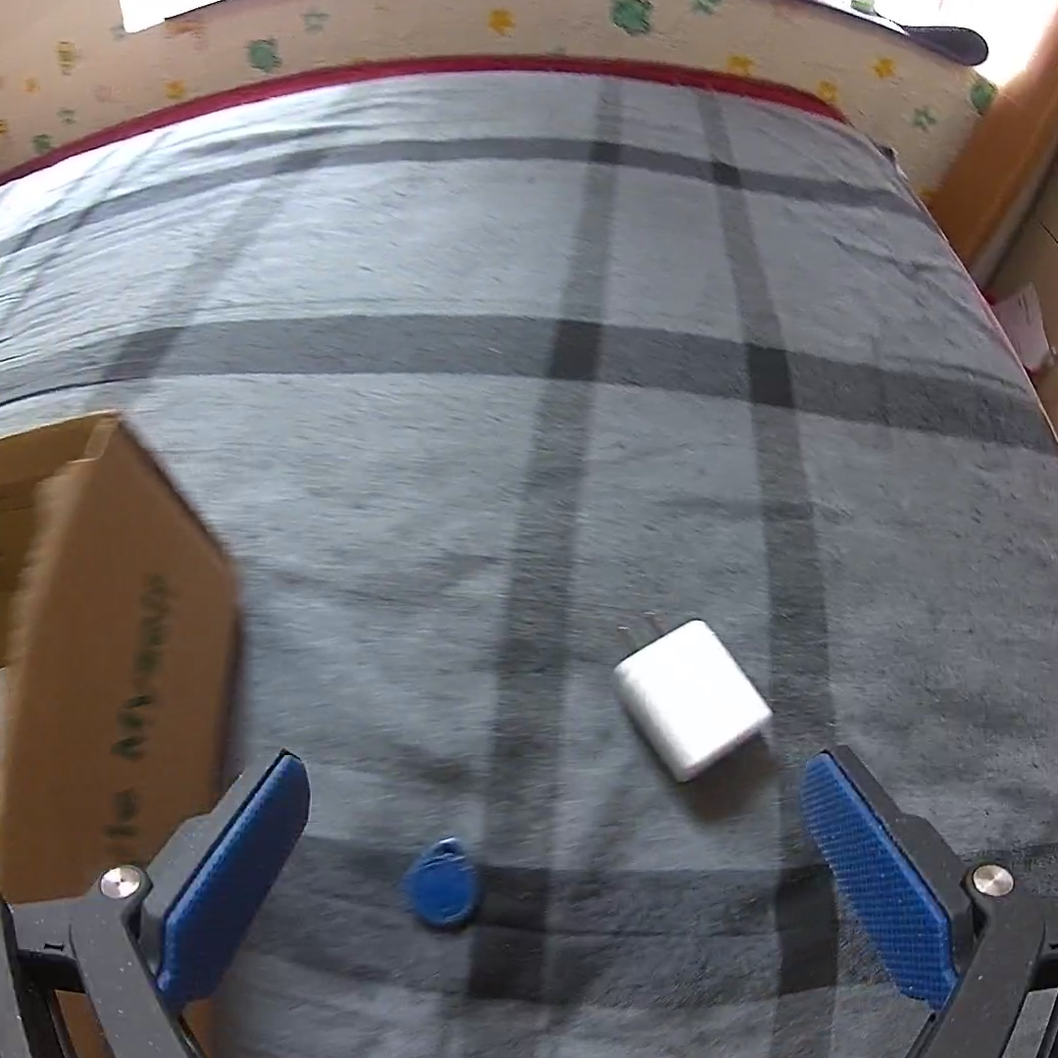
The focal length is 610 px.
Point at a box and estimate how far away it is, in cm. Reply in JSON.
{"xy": [111, 644], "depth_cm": 15.0}
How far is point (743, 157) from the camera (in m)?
0.486
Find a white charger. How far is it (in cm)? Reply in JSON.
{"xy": [691, 700], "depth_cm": 22.0}
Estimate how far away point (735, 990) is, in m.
0.179
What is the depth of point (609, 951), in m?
0.189
